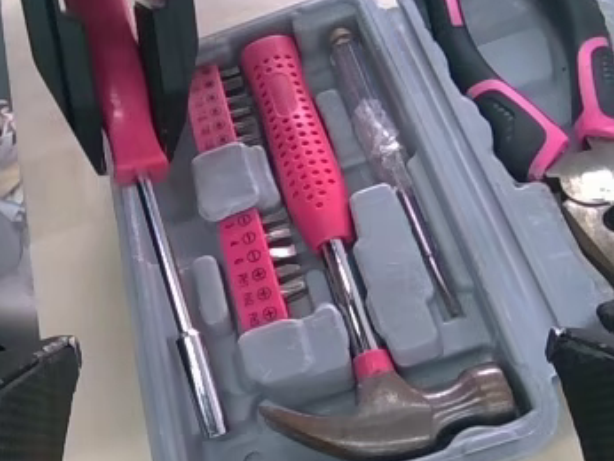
**Question:** Of the screwdriver at pixel [100, 45] and the point at [378, 13], which has the smaller depth?
Options: the point at [378, 13] | the screwdriver at pixel [100, 45]
**Answer:** the screwdriver at pixel [100, 45]

**Question:** Of the point at [393, 62] and the point at [446, 332], which has the smaller depth?
Options: the point at [446, 332] | the point at [393, 62]
**Answer:** the point at [446, 332]

**Question:** Of the point at [456, 256] and the point at [483, 13], which has the smaller depth?
Options: the point at [483, 13] | the point at [456, 256]
**Answer:** the point at [456, 256]

